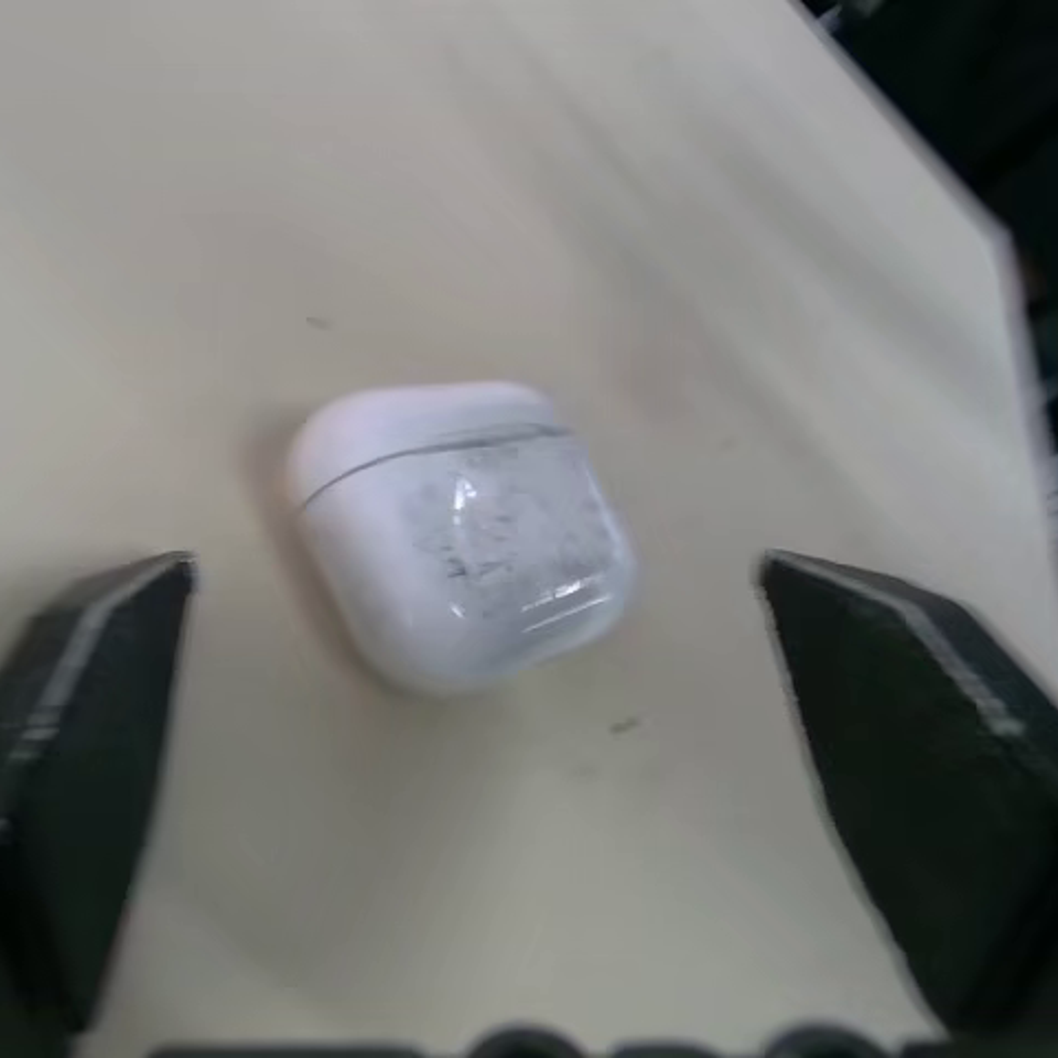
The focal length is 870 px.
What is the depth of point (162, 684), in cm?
8.9
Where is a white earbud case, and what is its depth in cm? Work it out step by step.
Location: (457, 534)
Endpoints: (396, 388), (520, 666)
Span in pixels = √((520 - 396)² + (666 - 388)²) = 304 px
True span ≈ 4.1 cm
Depth = focal length · true span / span in pixels = 870 · 4.1 / 304 = 11.7 cm
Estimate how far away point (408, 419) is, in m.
0.119
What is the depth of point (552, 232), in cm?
20.1
